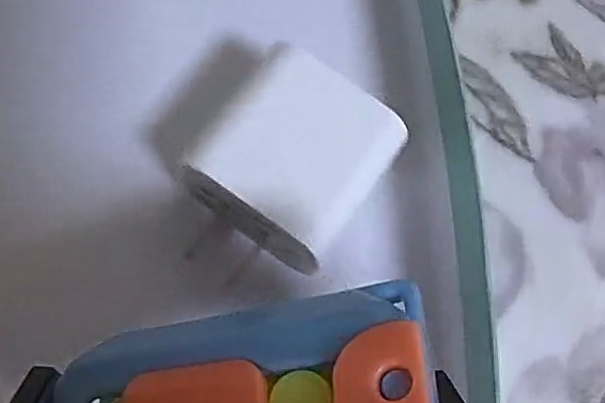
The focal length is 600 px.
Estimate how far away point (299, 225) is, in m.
0.135
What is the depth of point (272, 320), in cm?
9.5
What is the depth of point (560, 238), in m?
0.169
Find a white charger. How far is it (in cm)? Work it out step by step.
Position in the image: (304, 144)
Edges: (224, 107), (361, 203)
Size in pixels = √((361 - 224)² + (203 - 107)²) = 167 px
Real size ≈ 4.0 cm
Distance from the camera = focal length × real size / size in pixels = 600 × 4.0 / 167 = 14.4 cm
